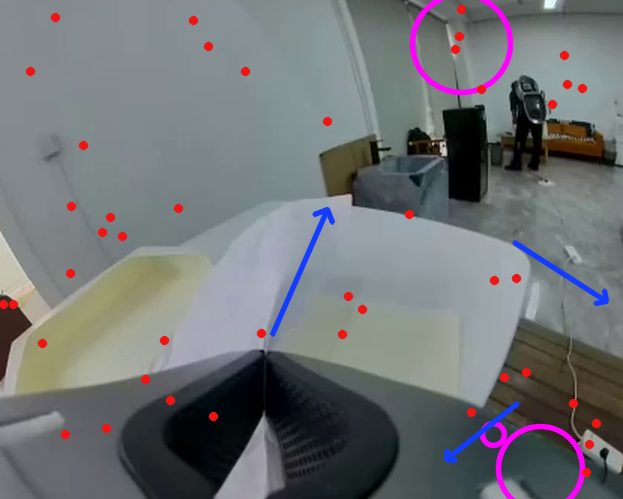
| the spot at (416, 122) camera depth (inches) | 102.2 |
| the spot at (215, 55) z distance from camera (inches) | 32.4 |
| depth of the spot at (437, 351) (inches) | 7.0 |
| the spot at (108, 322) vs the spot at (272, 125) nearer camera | spot at (108, 322) |
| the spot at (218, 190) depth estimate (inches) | 41.0 |
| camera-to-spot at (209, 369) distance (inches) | 3.3 |
